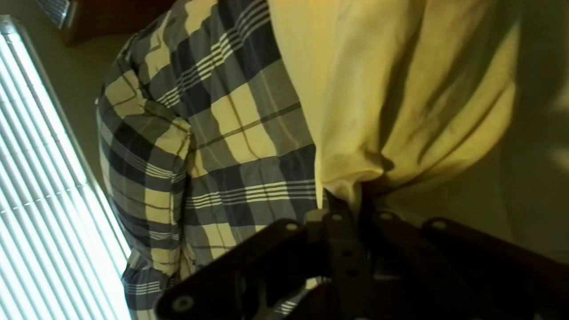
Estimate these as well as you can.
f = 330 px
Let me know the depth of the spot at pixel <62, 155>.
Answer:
approximately 1.61 m
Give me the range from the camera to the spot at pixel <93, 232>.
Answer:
approximately 1.63 m
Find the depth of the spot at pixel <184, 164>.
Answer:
approximately 0.91 m
